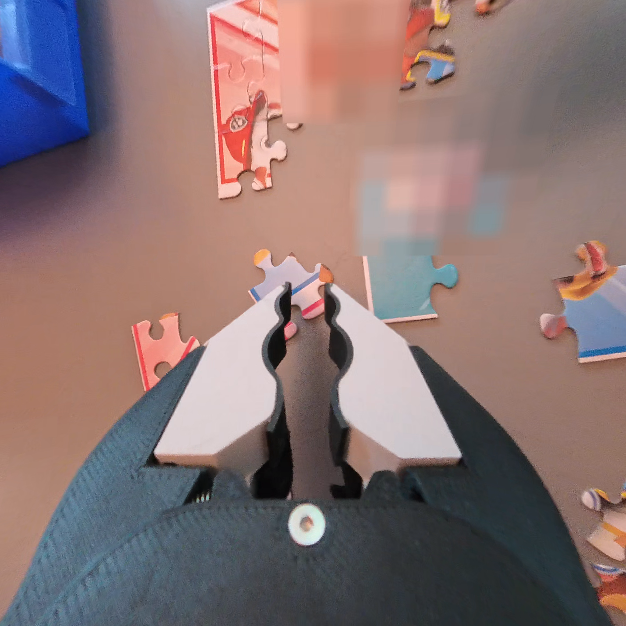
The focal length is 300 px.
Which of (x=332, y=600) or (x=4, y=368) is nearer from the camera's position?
(x=332, y=600)

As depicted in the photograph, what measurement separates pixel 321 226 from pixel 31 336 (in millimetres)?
208

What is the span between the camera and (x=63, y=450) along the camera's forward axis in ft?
0.613

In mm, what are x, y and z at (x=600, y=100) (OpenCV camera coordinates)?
(129, -96, 138)

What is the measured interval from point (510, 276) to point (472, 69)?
104 mm

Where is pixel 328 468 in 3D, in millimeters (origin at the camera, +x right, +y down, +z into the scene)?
(8, 81, 153)

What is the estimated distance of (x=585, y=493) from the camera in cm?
12.9

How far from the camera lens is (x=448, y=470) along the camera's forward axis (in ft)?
0.199

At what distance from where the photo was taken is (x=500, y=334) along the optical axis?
140mm

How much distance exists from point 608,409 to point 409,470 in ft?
0.421

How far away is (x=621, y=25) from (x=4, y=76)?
286mm

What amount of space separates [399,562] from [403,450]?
0.022 meters

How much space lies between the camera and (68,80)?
0.163 metres

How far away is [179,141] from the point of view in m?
0.182

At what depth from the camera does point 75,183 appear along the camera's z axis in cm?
19.7

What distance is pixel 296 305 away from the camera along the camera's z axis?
0.528ft

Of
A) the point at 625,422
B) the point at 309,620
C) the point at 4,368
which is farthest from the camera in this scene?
the point at 4,368

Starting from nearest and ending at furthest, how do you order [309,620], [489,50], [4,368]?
[309,620] → [489,50] → [4,368]

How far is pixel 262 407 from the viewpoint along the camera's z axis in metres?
0.073

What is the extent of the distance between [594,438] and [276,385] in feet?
0.480

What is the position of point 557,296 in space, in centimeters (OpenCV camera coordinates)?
(11.1, -0.7, 13.6)

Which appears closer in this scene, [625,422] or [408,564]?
[408,564]
